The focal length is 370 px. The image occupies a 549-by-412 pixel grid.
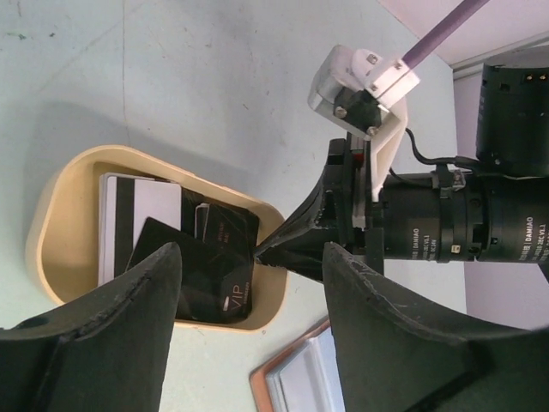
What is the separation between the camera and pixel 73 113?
0.785ft

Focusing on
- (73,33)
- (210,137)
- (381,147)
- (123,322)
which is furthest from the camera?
(210,137)

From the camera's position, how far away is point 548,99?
17.9cm

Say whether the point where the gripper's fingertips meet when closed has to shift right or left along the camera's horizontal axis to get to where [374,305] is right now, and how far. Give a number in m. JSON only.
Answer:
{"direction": "right", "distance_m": 0.033}

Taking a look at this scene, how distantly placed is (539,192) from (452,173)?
4.4cm

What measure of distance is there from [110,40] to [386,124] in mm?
207

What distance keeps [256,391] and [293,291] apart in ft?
0.33

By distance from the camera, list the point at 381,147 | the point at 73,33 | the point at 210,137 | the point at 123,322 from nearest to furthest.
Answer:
the point at 123,322 → the point at 381,147 → the point at 73,33 → the point at 210,137

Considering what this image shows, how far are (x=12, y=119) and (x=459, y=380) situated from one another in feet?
0.84

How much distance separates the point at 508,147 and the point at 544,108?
0.02 meters

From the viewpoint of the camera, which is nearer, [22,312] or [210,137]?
[22,312]

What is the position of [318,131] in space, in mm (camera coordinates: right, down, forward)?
(50, -86, 429)

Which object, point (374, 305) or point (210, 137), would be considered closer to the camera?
point (374, 305)

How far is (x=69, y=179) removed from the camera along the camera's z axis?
224 mm

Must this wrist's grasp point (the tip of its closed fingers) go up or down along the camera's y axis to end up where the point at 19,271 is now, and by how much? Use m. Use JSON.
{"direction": "down", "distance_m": 0.021}

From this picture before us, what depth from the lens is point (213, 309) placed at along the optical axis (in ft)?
0.90

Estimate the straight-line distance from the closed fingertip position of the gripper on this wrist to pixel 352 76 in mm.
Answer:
99

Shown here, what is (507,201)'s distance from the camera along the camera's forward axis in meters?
0.21

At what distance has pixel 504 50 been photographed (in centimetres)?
72.6

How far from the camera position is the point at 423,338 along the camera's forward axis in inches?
2.45

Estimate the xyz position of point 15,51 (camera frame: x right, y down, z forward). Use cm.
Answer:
(-16.0, -9.6, 21.8)

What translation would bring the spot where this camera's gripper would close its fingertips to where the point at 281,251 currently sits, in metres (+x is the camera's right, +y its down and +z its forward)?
(0.015, 0.017, 0.133)

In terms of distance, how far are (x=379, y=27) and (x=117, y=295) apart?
583mm

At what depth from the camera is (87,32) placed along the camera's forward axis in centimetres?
25.0

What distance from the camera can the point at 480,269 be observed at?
0.75 m

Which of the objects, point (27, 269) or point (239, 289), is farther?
point (239, 289)

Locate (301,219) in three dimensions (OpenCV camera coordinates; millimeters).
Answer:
(19, 9, 261)
